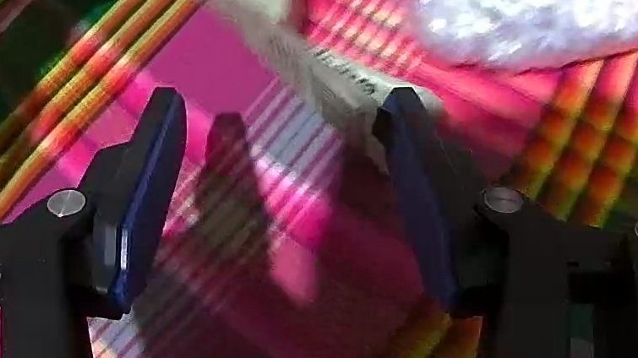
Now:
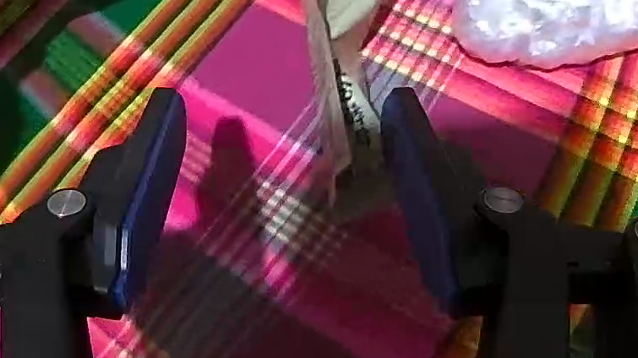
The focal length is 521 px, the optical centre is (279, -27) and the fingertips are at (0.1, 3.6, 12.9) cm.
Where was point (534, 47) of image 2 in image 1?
[494, 49]
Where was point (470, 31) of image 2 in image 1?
[422, 31]
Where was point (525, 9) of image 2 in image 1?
[480, 8]
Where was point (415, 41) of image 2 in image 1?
[371, 40]
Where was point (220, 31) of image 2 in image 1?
[174, 27]
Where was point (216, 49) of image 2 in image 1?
[172, 44]
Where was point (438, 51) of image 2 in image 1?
[394, 52]
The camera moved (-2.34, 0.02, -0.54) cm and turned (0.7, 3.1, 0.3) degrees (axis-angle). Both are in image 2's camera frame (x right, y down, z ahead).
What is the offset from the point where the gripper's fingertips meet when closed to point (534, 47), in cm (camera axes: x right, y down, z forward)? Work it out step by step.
Same point in image 1: (494, 49)
Lens distortion: too large to triangulate
Depth ≈ 13.3 cm
Right of the camera ≈ 7.2 cm
Down from the camera ≈ 2.1 cm
From the fingertips = (right, down, depth) − fingertips = (7.2, 2.1, 13.3) − (0.1, 3.6, 12.9) = (7.1, -1.5, 0.4) cm
Would the fingertips close on that exact spot? no
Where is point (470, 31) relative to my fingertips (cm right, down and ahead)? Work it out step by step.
Same point in image 1: (422, 31)
Lens distortion: too large to triangulate
Depth ≈ 14.0 cm
Right of the camera ≈ 5.4 cm
Down from the camera ≈ 1.7 cm
From the fingertips = (right, down, depth) − fingertips = (5.4, 1.7, 14.0) − (0.1, 3.6, 12.9) = (5.3, -1.9, 1.1) cm
Would the fingertips close on that exact spot? no
